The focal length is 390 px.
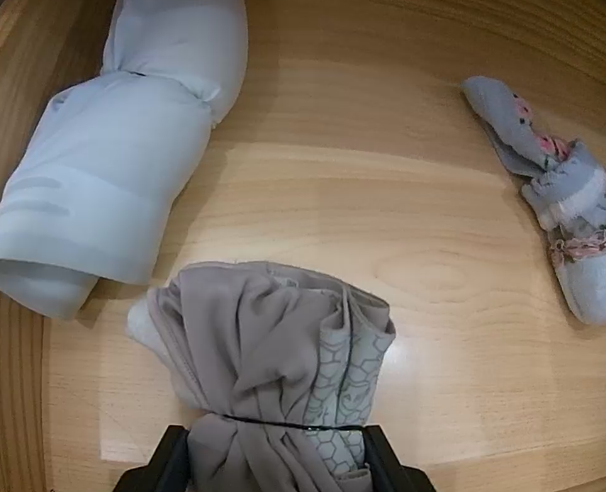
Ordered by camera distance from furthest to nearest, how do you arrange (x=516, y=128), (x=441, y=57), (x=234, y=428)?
1. (x=441, y=57)
2. (x=516, y=128)
3. (x=234, y=428)

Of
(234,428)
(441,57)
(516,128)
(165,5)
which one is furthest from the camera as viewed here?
(441,57)

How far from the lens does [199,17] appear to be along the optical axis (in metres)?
0.121

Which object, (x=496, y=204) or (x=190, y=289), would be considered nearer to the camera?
(x=190, y=289)

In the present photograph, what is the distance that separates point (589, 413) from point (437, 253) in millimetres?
117

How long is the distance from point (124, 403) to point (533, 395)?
0.564 ft

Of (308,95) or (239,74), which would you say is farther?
(308,95)

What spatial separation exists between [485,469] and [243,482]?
10.7 cm

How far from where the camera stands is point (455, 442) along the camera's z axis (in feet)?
0.437

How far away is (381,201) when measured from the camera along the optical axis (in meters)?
0.158

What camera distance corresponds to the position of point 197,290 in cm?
10.7

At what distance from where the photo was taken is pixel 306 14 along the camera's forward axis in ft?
0.612

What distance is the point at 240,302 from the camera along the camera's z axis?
0.348 ft

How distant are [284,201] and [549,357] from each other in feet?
0.450

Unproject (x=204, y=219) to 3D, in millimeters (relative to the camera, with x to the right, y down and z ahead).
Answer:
(-38, -11, 147)

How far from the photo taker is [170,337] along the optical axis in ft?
0.352

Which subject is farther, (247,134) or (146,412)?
(247,134)

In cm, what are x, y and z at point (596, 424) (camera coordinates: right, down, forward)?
(15.5, 8.0, 14.2)

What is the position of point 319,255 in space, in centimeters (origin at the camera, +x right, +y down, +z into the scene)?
(0.6, 0.4, 14.8)

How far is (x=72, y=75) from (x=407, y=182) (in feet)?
0.491

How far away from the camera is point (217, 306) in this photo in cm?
10.5

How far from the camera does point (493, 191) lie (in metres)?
0.166

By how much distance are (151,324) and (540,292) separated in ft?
0.537
